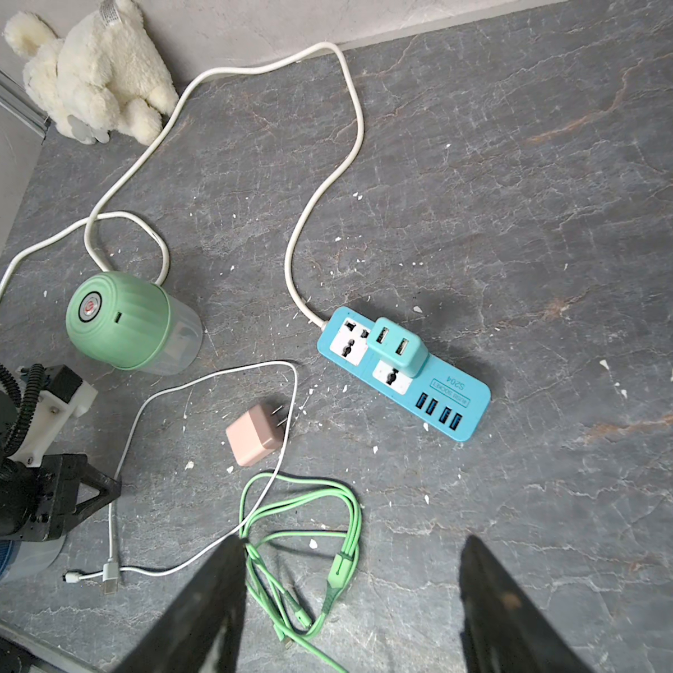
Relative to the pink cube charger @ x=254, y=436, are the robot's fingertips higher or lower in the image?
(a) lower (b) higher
a

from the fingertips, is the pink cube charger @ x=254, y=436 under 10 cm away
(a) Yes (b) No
b

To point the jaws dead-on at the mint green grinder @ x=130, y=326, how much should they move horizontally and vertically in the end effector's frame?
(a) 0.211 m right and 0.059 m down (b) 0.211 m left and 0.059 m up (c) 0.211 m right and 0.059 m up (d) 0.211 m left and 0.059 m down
d

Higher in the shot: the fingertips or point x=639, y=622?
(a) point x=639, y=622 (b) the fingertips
b

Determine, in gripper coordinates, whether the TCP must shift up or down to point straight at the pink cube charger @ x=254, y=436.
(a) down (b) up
a

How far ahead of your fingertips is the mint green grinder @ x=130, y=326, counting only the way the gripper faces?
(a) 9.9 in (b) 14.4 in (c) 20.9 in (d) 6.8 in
a

